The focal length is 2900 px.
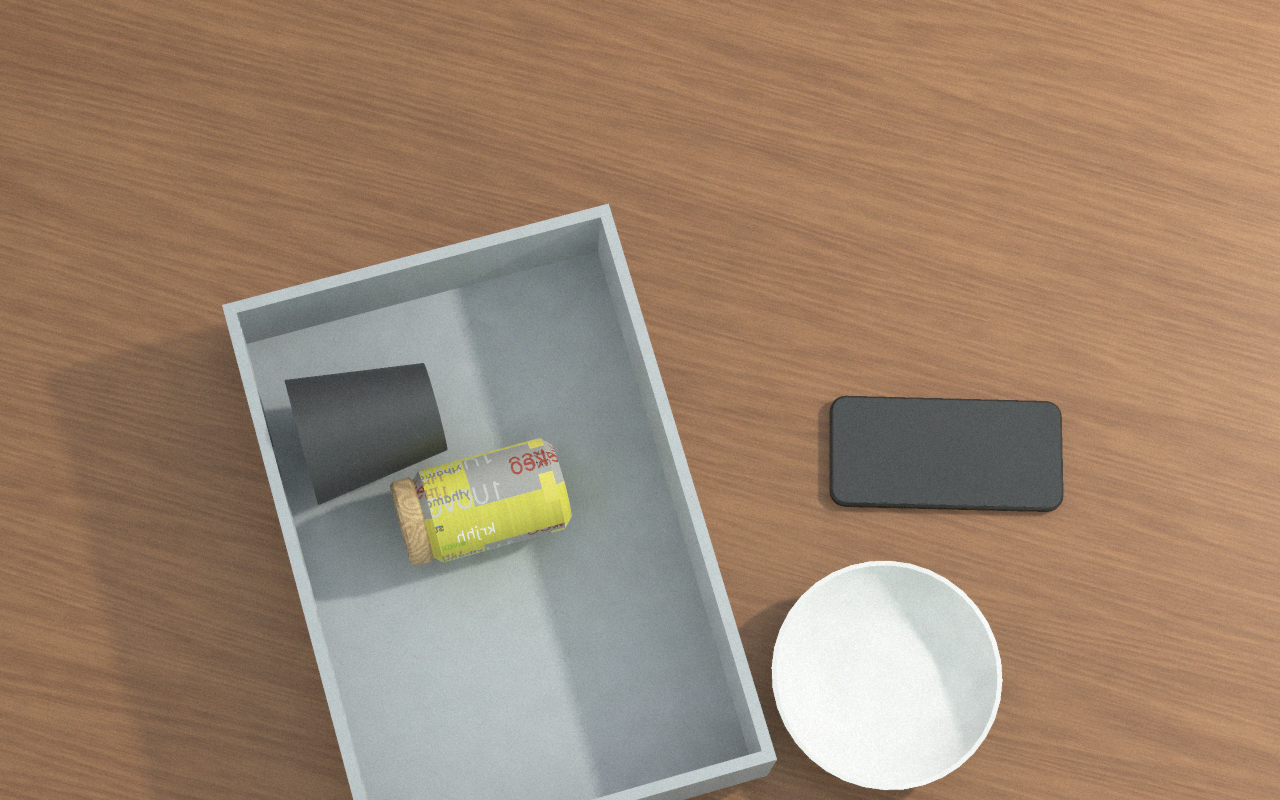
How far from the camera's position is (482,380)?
1941 millimetres

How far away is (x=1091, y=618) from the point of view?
1.919 meters

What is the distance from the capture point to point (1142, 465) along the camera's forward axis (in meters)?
1.948

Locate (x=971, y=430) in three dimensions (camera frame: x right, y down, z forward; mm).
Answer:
(222, 20, 1940)

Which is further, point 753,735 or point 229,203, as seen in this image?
point 229,203

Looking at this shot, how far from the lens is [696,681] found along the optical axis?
1.894 meters

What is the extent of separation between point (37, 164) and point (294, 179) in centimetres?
17.5

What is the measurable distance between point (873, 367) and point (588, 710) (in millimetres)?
303

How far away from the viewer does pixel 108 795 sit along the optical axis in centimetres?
186.2

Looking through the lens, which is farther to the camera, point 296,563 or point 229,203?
point 229,203

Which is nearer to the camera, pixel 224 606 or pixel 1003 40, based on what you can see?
pixel 224 606

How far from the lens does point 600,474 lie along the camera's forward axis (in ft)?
6.324

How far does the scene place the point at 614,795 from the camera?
1800mm

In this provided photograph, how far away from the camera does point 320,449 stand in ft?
6.048

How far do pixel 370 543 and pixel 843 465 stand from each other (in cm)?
31.8

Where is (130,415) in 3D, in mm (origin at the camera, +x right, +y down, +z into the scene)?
(-339, 10, 1928)

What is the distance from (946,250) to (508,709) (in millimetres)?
434
